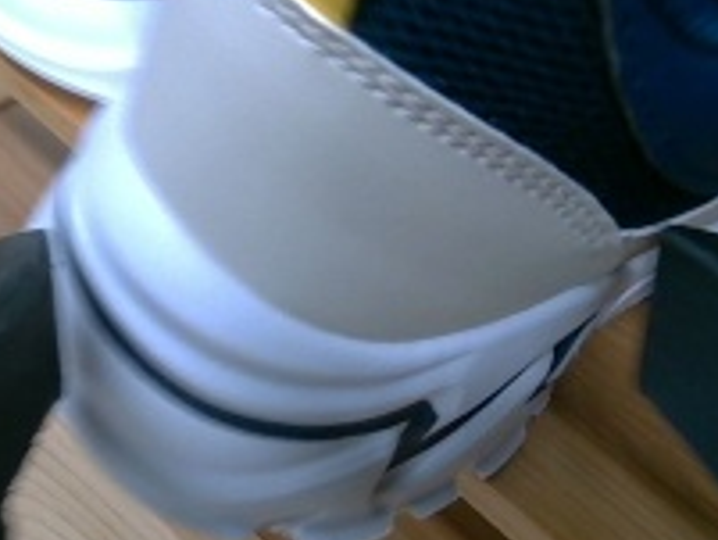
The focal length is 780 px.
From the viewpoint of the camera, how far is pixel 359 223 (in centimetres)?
9.2

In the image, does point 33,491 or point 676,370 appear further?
point 33,491

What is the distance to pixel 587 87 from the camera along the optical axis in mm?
87

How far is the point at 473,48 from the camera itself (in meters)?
0.082

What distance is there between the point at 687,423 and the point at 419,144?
0.042 m

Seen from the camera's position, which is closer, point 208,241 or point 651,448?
point 208,241

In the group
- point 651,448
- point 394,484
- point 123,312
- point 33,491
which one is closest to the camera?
point 123,312

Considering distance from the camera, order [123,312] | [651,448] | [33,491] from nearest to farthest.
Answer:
[123,312], [651,448], [33,491]

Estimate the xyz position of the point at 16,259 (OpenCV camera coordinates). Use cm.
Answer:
(-3.8, -0.1, 8.2)

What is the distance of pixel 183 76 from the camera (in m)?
0.092

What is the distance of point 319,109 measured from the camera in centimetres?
8.4

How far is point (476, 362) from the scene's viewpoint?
111 mm

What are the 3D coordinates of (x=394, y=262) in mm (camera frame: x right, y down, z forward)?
(4, -1, 96)

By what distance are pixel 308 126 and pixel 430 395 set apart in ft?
0.148

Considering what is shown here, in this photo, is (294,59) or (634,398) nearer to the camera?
(294,59)

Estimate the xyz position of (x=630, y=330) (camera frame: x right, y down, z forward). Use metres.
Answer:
(0.052, 0.012, 0.158)

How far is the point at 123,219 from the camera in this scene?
4.07 inches

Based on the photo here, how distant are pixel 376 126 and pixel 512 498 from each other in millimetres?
77

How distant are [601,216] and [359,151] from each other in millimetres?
31

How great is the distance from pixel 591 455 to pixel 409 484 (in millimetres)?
36

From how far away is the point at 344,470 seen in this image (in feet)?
0.388

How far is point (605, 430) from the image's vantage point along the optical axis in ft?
0.478

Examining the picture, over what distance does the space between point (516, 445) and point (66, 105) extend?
0.110 m
